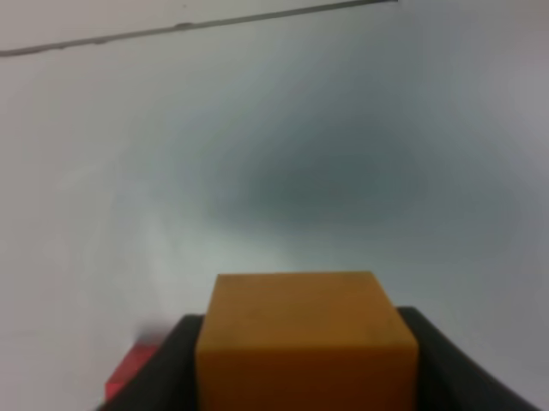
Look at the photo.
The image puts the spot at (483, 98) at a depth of 0.22 metres.
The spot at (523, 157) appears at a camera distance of 0.23 metres.
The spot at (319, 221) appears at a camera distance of 0.23 metres.
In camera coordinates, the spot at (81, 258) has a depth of 0.25 metres.
